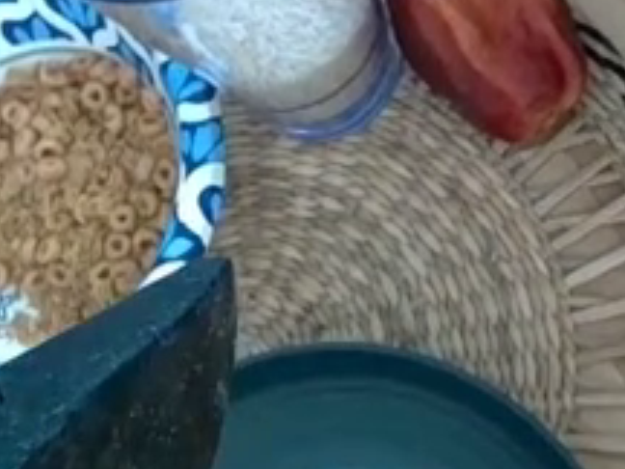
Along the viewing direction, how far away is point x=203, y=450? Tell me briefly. Point x=203, y=450 appears at a camera distance of 10.1 cm.
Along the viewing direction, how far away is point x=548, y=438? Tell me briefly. Point x=548, y=438 appears at a camera distance of 29.5 cm.
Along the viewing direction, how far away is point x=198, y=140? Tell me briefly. Point x=198, y=140 appears at a camera distance of 34.1 cm.
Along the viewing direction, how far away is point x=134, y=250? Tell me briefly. Point x=134, y=250 appears at a camera distance of 37.0 cm.
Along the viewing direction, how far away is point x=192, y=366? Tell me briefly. Point x=192, y=366 appears at a camera distance of 9.5 cm.
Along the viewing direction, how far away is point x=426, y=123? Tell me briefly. Point x=426, y=123 appears at a camera distance of 36.6 cm.
